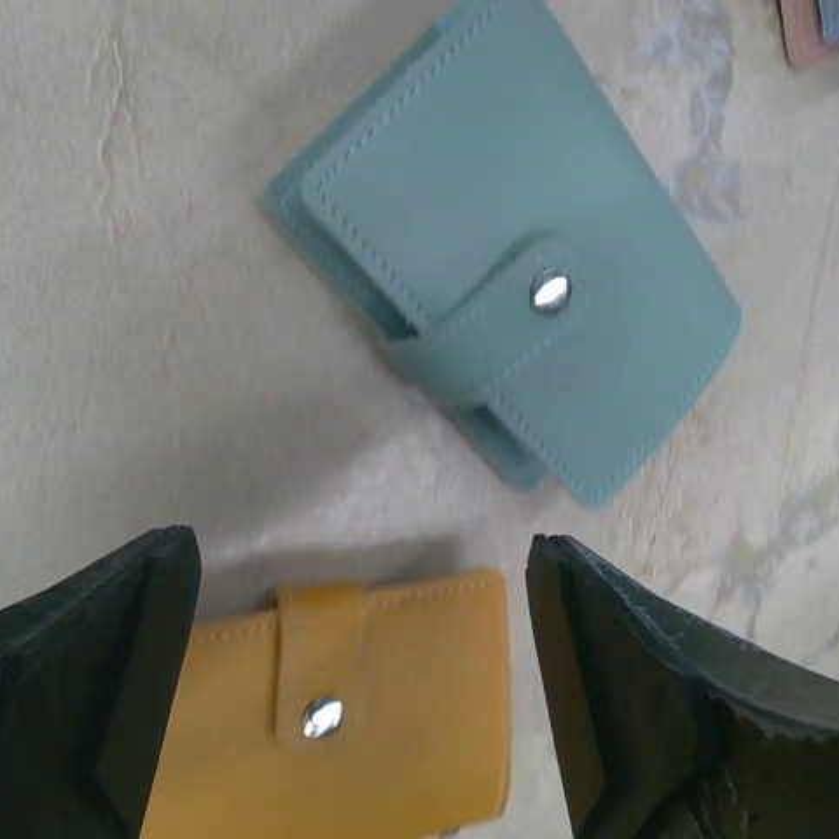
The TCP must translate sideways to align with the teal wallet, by 2.3cm to the right.
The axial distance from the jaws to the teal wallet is 5.6cm.
